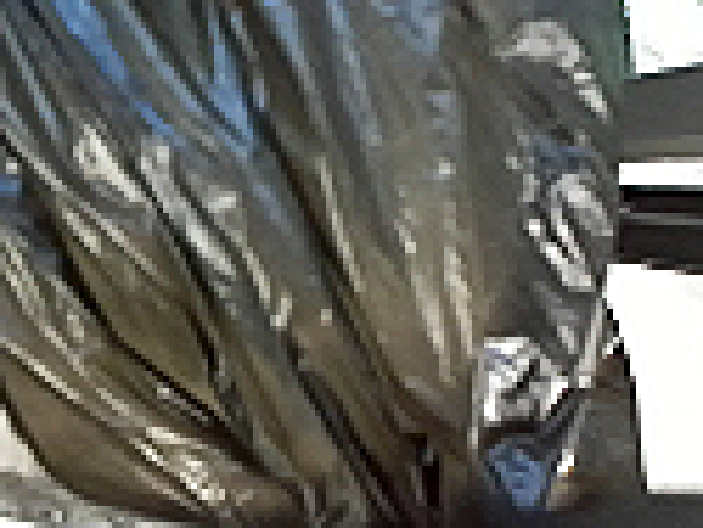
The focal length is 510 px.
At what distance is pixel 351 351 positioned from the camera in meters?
0.132

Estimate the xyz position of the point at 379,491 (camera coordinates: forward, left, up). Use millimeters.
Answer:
(132, -7, -59)

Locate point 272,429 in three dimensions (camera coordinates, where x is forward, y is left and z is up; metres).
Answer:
(0.137, 0.021, -0.045)

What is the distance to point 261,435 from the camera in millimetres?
139

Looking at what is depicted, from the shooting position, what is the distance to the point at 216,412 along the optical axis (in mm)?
142

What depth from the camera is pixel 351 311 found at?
0.433 feet

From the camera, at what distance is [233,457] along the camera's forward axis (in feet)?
0.460

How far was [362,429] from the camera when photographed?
0.431ft

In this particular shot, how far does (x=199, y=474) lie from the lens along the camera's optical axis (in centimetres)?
13.8

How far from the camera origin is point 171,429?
13.6 cm

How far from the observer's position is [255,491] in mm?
139
